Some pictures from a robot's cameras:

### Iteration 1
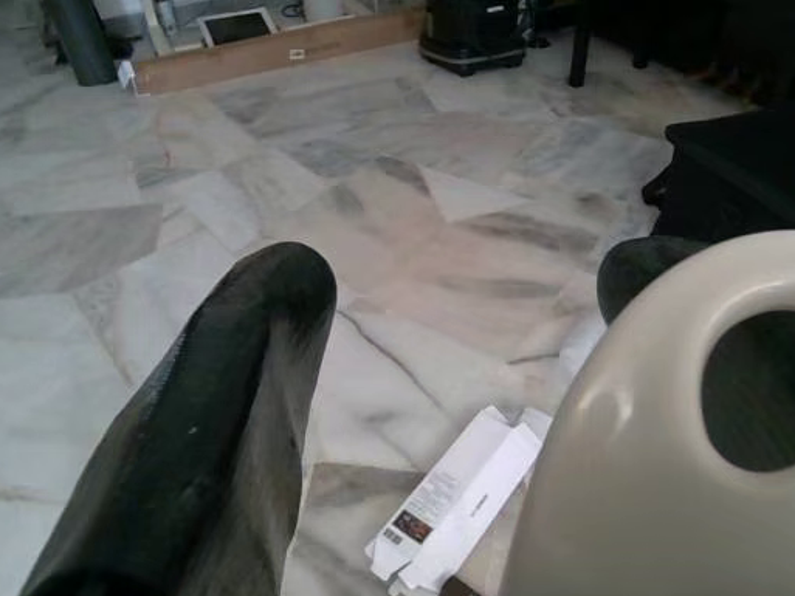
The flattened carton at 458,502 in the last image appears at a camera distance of 837 millimeters.

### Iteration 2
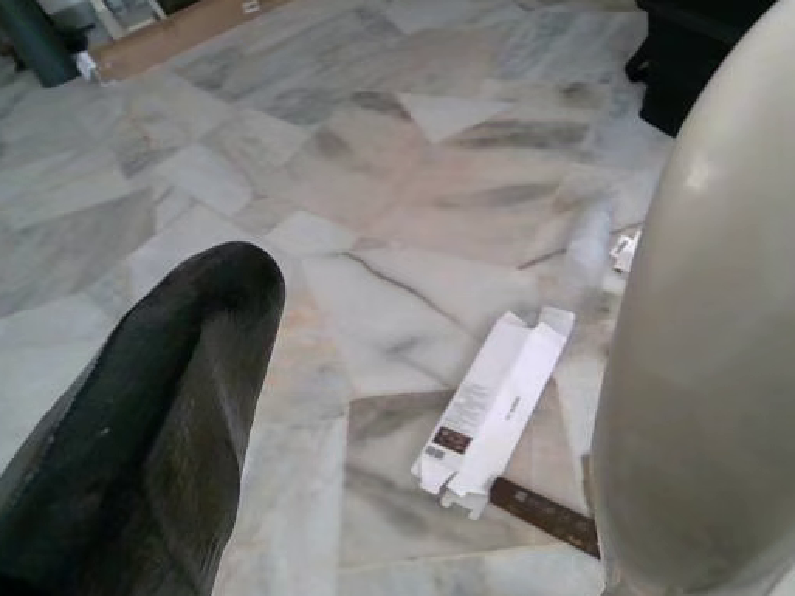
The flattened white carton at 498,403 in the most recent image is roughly 107 millimeters across.
